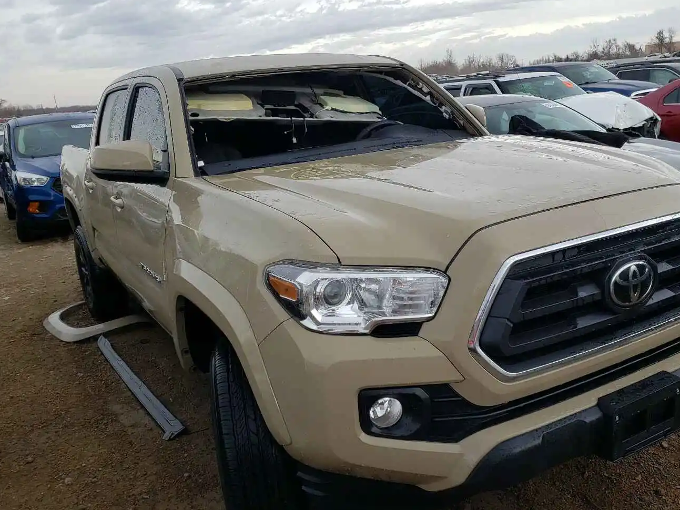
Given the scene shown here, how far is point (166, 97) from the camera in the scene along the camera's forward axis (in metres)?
3.18

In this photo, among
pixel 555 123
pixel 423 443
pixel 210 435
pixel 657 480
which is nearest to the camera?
pixel 423 443

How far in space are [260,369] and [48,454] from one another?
1.96m

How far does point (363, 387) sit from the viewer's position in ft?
6.04

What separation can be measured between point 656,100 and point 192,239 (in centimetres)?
929

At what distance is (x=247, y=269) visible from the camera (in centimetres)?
213

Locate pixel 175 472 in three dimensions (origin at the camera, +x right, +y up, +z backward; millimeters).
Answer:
(-760, -1006, -3118)

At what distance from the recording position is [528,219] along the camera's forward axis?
1.97m

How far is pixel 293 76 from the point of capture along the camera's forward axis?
3554 millimetres

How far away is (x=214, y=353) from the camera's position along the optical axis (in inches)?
96.5

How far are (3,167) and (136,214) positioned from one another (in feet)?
25.9

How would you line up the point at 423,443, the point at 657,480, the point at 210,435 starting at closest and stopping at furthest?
the point at 423,443 → the point at 657,480 → the point at 210,435

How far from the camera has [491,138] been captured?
11.4 feet

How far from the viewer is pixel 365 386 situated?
1.84 metres

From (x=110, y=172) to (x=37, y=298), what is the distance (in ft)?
12.4

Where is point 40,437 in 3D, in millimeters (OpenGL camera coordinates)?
(-1577, -965, -3587)

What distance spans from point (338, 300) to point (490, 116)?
5629 mm

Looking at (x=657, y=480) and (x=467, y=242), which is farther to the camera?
(x=657, y=480)

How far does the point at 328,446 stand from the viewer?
1887mm

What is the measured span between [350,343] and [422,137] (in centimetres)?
185

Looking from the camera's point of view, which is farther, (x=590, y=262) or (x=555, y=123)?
(x=555, y=123)

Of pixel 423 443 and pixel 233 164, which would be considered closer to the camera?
pixel 423 443

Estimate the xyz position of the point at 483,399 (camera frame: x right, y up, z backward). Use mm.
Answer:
(406, -410, -1875)
